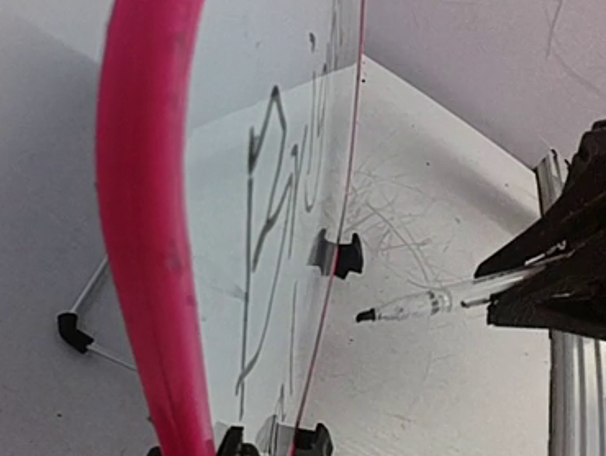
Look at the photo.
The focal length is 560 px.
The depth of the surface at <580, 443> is 42.9 cm.
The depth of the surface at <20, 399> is 25.6 cm.
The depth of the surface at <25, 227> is 32.0 cm.
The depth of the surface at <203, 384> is 6.4 cm.
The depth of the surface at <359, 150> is 56.0 cm.
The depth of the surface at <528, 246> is 20.9 cm.
